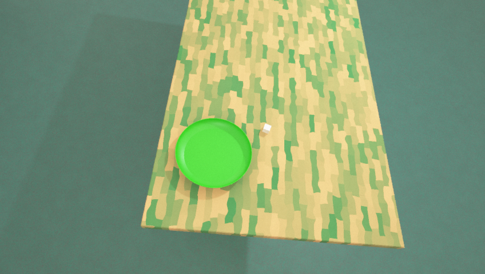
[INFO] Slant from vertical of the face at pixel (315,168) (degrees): 90
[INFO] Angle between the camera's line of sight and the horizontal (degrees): 61
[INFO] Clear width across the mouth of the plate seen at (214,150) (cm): 20.8
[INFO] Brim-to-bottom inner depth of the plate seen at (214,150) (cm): 2.3
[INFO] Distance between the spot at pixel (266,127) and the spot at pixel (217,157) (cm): 17.5
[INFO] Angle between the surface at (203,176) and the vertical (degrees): 90
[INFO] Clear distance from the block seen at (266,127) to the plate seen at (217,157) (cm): 6.2
